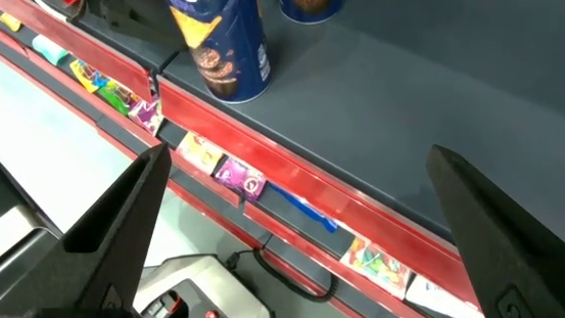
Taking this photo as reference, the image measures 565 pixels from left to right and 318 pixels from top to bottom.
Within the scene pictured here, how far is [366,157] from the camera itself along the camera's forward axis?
0.28 m

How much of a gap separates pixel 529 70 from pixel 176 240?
1153mm

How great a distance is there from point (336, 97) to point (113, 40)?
255mm

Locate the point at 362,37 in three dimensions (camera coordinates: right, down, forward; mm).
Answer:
(78, -118, 332)

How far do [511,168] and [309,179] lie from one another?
0.15 m

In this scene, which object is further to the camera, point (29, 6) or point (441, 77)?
point (29, 6)

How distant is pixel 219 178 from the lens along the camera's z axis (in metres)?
0.74

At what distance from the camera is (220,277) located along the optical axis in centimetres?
93.6

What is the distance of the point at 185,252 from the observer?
1187mm

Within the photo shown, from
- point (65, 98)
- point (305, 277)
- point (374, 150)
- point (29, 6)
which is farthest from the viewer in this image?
point (65, 98)

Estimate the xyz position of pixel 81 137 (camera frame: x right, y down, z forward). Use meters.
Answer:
(-0.882, -0.093, 1.448)

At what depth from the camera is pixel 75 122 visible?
1.48m

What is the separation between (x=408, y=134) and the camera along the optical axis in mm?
282

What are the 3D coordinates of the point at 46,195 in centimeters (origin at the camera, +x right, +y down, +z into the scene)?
(-98.7, 15.4, 137.0)

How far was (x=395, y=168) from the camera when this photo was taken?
10.63 inches

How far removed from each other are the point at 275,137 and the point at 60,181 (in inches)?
56.59

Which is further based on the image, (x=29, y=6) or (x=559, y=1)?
(x=29, y=6)

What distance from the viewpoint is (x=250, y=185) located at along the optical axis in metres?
0.71

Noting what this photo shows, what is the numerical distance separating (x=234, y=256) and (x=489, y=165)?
0.93m

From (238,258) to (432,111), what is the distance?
0.92m

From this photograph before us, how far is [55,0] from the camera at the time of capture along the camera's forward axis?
0.41 m

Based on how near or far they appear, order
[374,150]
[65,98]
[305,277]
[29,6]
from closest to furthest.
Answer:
[374,150], [29,6], [305,277], [65,98]
